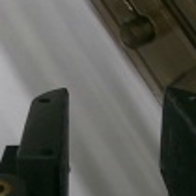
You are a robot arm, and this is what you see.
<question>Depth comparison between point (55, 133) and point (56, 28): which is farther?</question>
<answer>Point (56, 28).</answer>
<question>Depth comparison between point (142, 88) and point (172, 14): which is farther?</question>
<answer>Point (142, 88).</answer>
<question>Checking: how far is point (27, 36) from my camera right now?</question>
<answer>Around 16.1 cm.</answer>
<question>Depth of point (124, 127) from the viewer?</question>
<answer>Around 16.1 cm.</answer>
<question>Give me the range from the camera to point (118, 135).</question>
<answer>Around 15.9 cm.</answer>
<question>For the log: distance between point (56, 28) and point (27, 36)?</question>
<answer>Around 1.3 cm.</answer>
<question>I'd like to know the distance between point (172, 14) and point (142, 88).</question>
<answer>Around 3.8 cm.</answer>
